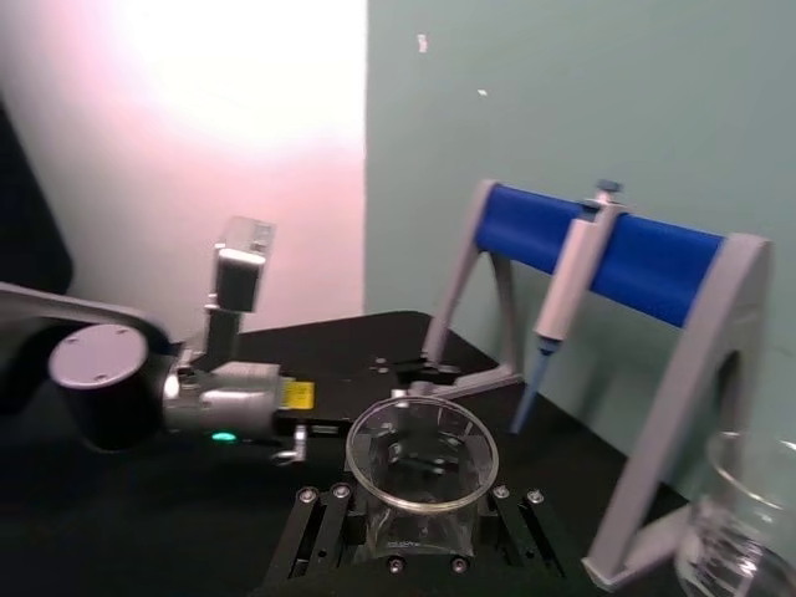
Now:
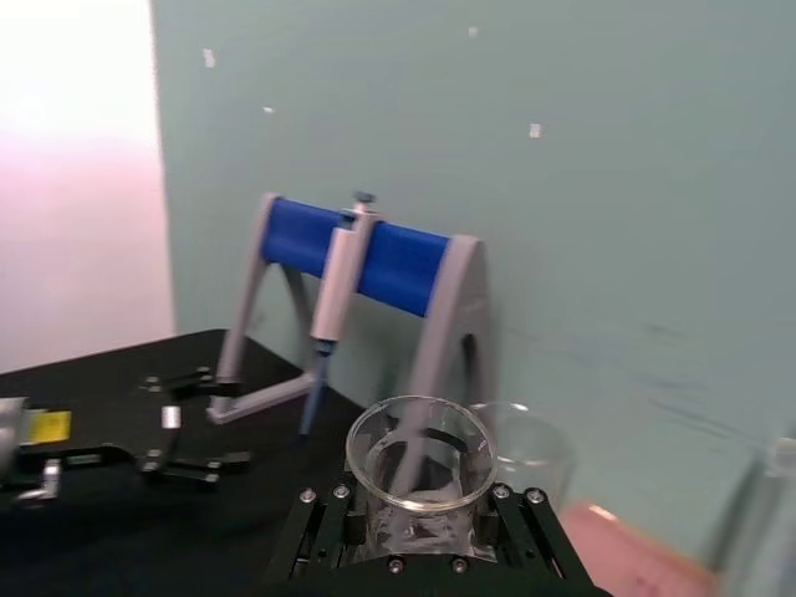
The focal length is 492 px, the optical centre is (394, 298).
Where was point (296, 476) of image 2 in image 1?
[498, 474]
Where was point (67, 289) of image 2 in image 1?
[279, 264]
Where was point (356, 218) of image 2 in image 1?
[599, 209]
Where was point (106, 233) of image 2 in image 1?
[313, 214]
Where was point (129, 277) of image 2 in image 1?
[329, 256]
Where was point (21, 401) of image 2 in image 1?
[278, 368]
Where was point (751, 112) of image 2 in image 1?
out of view
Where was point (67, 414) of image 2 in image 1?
[312, 385]
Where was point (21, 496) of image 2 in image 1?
[277, 455]
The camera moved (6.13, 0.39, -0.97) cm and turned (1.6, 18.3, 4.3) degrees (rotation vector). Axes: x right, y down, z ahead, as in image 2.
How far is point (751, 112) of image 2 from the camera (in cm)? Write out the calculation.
Match in image 1: out of view, so can't triangulate
Depth by eye ≈ 31.5 cm
